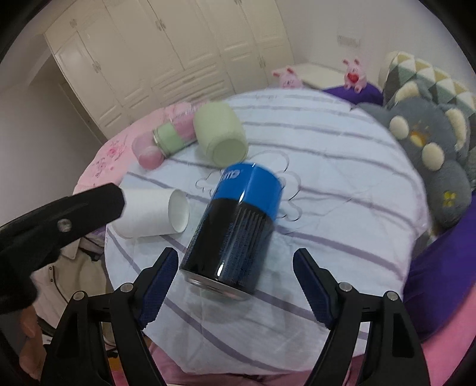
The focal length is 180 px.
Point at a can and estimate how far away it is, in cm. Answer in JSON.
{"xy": [223, 259], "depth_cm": 12.3}
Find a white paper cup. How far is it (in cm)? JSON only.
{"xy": [152, 212], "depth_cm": 18.9}
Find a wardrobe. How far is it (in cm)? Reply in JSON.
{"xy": [171, 67], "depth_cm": 139.5}
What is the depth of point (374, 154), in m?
0.190
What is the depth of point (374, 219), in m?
0.146
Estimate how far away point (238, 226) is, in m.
0.135
